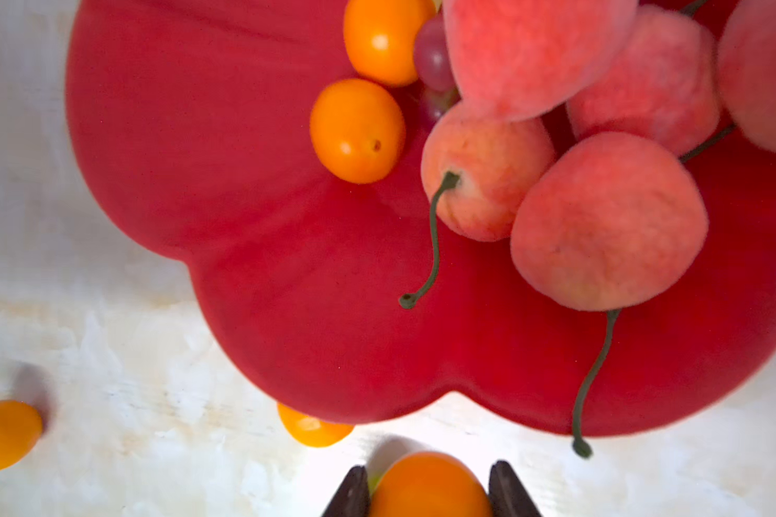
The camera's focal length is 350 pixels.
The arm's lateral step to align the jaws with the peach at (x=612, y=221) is 41 mm right.
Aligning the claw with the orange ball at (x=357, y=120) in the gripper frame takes 22 mm left and 79 mm up.
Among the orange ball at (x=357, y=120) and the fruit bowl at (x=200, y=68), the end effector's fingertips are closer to the orange ball.
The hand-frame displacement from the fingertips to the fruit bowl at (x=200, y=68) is 82 mm left, 95 mm up and 87 mm forward.
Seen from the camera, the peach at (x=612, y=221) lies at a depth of 76 mm.
